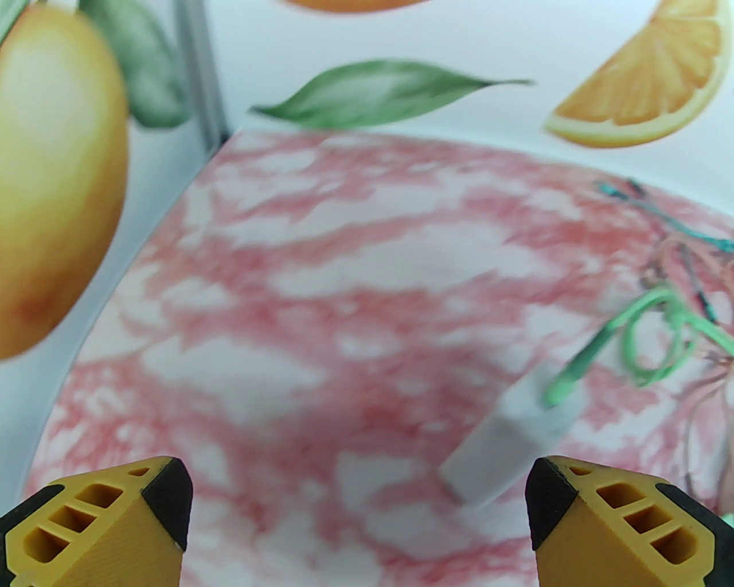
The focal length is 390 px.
Depth-wise, pixel (276, 133) or the tabletop at (321, 269): which comes first? Use a full sentence.
Answer: Of the tabletop at (321, 269) and pixel (276, 133), the one nearer the lens is the tabletop at (321, 269).
Which of these is closer to the viewer: pixel (399, 468) or the white plug at (507, 445)? Use a full sentence.
Answer: Comparing pixel (399, 468) and the white plug at (507, 445), the smaller distance from the camera belongs to the white plug at (507, 445).
Please give distance of pixel (266, 554) from the tabletop at (321, 269). Use a full sentence.
Answer: The distance separating pixel (266, 554) and the tabletop at (321, 269) is roughly 175mm.
which of pixel (266, 554) and pixel (654, 364) does the camera see from farther away
Use a full sentence.
Answer: In this photo, of pixel (266, 554) and pixel (654, 364), the more distant one is pixel (654, 364).
Say the depth of pixel (113, 56). Use a full sentence.
Answer: From the lens, pixel (113, 56) is about 243mm away.
